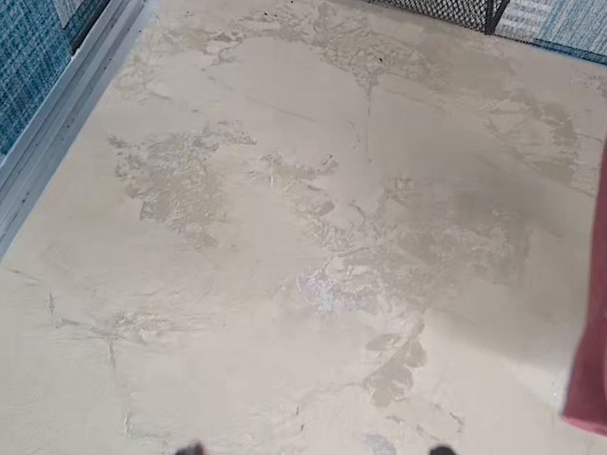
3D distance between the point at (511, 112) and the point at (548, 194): 9.8 centimetres
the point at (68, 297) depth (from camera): 38.2 centimetres
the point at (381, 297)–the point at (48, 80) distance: 41.8 centimetres
